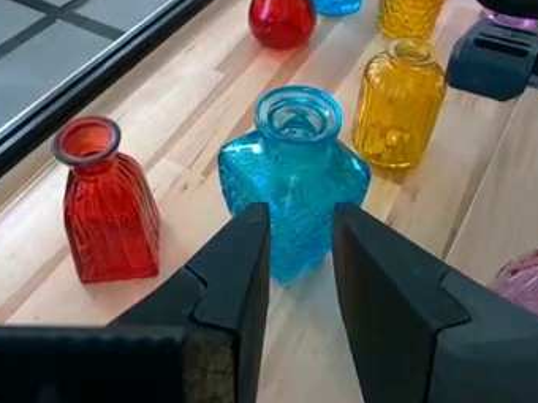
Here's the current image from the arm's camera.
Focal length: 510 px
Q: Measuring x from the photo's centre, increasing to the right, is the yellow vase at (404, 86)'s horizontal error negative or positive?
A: positive
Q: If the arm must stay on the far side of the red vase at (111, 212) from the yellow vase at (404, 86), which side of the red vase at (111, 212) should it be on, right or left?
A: left
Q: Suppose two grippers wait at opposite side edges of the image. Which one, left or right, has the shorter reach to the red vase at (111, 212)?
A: left
